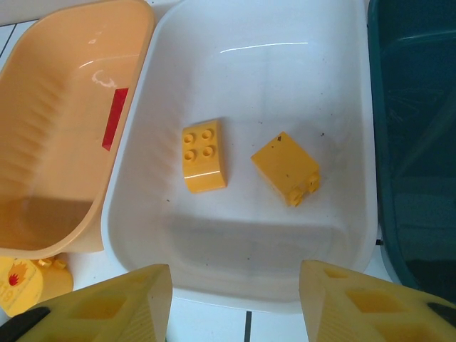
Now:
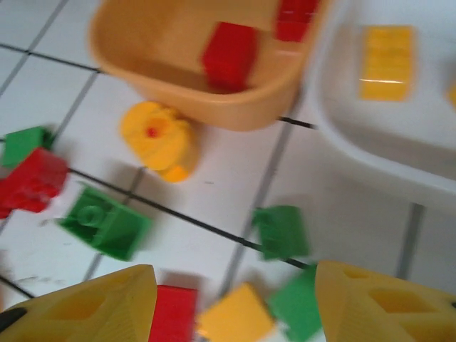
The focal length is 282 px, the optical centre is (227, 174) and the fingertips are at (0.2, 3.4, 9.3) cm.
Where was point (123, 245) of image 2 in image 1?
out of view
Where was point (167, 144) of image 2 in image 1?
[27, 287]
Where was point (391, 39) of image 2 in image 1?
[200, 136]
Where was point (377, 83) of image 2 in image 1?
[196, 177]
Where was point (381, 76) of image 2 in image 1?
[197, 171]
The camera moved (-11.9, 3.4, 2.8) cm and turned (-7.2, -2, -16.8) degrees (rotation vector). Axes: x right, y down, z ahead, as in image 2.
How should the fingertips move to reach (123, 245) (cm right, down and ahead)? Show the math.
In image 1: out of view, so can't triangulate
Depth by eye ≈ 18.7 cm
Right of the camera = (x - centre x) × depth / focal length = (123 - 227) × 18.7 / 282 = -6.9 cm
Down from the camera = (y - centre y) × depth / focal length = (245 - 174) × 18.7 / 282 = 4.7 cm
Offset = (right, down, depth) - fingertips = (-6.9, 4.7, 18.7) - (0.2, 3.4, 9.3) = (-7.1, 1.3, 9.4) cm
Is that point where the fingertips would close? no
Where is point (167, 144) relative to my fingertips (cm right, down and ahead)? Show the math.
In image 1: (27, 287)
Lens distortion: small
With the camera's turn undone = (27, 287) rotated by (7.2, 2, 16.8) degrees = (29, 189)
Disparity in x = 29 - 167 = -138 px
Pixels from centre = 29 - 227 = -198 px
Depth = (focal length × move right - pixels from centre × move ahead) / disparity = (282 × (-11.9) - (-198) × 2.8) / (-138) = (-3355.8 - (-554.4)) / (-138) = -2801.4 / (-138) = 20.3 cm
Right of the camera = (x - centre x) × depth / focal length = (167 - 227) × 20.3 / 282 = -4.3 cm
Down from the camera = (y - centre y) × depth / focal length = (144 - 174) × 20.3 / 282 = -2.2 cm
Offset = (right, down, depth) - fingertips = (-4.3, -2.2, 20.3) - (0.2, 3.4, 9.3) = (-4.5, -5.6, 11.0) cm
Is that point where the fingertips would close? no
